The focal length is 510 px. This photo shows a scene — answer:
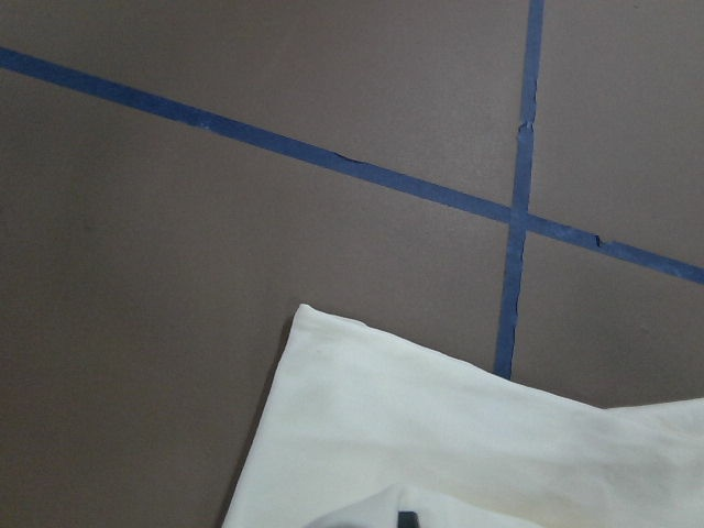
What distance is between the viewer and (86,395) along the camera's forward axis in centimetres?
19.8

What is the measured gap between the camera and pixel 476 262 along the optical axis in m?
0.255

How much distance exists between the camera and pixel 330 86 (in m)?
0.264

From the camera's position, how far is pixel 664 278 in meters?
0.281

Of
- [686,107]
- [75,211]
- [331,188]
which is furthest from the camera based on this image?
[686,107]

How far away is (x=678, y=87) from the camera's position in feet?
1.087

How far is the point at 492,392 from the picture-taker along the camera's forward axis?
23.0cm

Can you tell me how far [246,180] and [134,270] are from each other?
64 millimetres

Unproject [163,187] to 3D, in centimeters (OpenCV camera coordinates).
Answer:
(-8.4, -3.5, 22.9)

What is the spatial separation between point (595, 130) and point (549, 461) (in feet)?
0.625

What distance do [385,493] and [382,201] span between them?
0.132 m

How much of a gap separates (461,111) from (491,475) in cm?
18.6

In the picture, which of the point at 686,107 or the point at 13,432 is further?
the point at 686,107

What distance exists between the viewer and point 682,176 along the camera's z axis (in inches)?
12.13

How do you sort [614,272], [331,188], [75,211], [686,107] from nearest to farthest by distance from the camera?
[75,211], [331,188], [614,272], [686,107]

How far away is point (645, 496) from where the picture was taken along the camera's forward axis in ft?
0.770

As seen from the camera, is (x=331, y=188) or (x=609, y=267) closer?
(x=331, y=188)

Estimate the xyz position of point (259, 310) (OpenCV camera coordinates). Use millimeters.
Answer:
(-41, 19, 223)

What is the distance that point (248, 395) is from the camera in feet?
0.696

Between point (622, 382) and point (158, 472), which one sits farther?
point (622, 382)

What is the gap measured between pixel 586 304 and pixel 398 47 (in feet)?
0.559

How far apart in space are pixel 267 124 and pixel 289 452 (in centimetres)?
15.1

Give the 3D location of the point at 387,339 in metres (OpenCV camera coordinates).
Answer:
(0.016, 0.032, 0.227)
